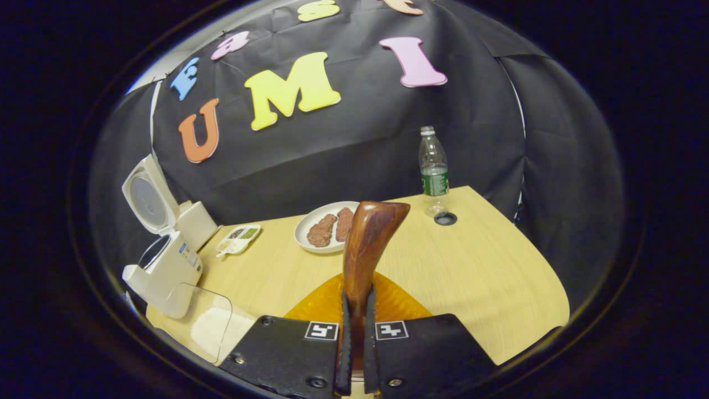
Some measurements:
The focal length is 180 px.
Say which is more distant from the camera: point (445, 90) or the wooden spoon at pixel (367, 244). Point (445, 90).
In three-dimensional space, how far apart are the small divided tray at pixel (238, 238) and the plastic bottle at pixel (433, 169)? About 62.2 cm.
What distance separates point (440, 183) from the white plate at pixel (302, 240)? About 35.7 cm.
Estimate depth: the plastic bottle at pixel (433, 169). About 36.2 cm.
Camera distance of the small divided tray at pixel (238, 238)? About 50.0 cm.
